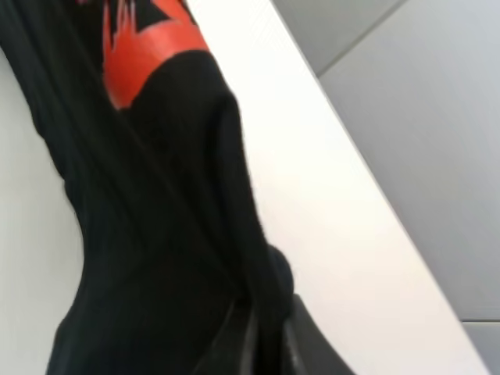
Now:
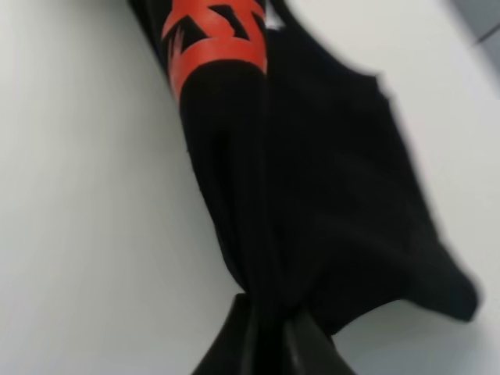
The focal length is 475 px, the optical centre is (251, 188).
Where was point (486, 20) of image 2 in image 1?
[331, 45]
